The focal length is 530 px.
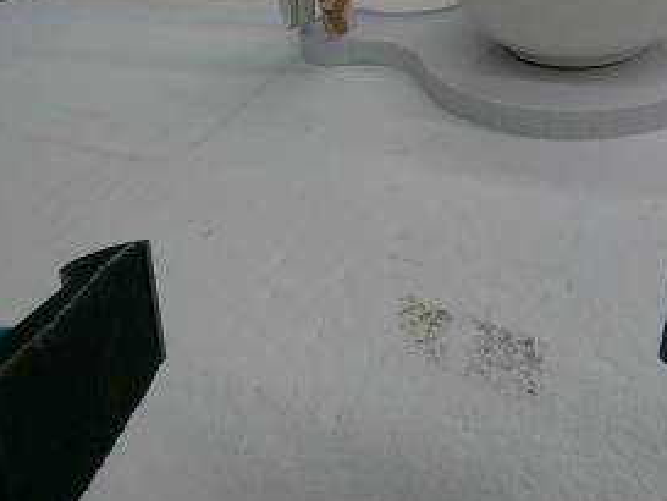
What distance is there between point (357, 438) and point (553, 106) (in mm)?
176

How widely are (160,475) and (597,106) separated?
0.23m

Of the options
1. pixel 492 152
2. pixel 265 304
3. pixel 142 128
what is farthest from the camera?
pixel 142 128

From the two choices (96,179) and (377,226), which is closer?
(377,226)

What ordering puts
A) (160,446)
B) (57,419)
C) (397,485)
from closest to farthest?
1. (57,419)
2. (397,485)
3. (160,446)

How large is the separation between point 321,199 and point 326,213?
0.01 m

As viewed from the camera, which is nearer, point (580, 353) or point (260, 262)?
point (580, 353)

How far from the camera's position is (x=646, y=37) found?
231mm

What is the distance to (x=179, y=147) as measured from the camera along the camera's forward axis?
0.30 meters

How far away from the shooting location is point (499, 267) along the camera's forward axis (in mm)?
195

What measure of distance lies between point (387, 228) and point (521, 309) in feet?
0.22

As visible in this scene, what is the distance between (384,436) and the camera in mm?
156

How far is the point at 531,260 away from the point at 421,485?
0.09 meters

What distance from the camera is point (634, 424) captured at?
0.475 feet

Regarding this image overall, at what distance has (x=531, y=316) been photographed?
0.18 meters

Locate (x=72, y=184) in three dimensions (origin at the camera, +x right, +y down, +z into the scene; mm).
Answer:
(-141, -36, 291)

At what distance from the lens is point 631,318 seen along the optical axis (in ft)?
0.55

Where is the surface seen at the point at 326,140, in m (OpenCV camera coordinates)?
(-0.004, -0.058, 0.278)

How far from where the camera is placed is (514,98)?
25.1 centimetres

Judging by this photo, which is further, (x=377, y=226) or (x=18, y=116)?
(x=18, y=116)

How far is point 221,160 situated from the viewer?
0.28 meters

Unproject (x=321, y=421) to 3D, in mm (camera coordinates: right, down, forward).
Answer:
(-4, 52, 163)

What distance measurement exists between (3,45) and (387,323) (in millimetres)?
497
